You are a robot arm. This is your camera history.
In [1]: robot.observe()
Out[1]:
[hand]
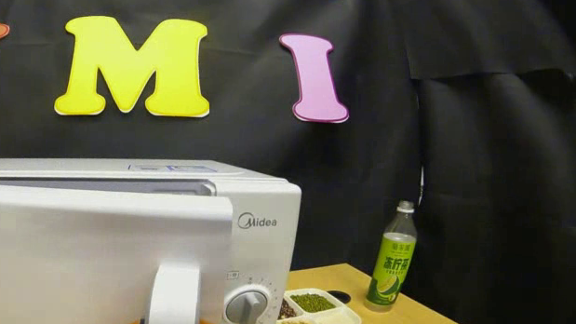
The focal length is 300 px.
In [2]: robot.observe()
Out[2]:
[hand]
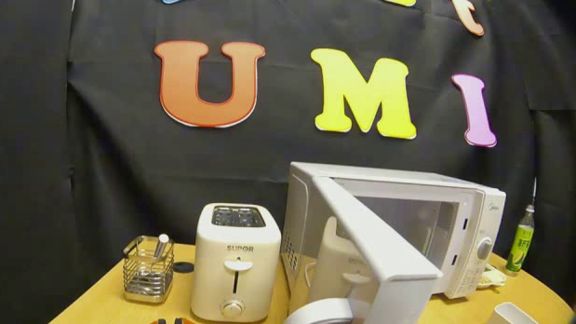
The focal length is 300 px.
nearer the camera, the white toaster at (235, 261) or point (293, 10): The white toaster at (235, 261).
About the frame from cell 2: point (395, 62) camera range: 85.9 cm.
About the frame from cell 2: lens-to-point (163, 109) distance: 73.6 cm.
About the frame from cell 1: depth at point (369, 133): 80.7 cm.
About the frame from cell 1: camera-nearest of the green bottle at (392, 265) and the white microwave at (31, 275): The white microwave.
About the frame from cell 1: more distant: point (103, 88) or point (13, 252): Point (103, 88).
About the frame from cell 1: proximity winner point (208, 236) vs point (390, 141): Point (208, 236).
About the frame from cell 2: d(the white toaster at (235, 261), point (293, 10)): 81.3 cm.
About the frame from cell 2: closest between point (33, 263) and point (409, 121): Point (33, 263).
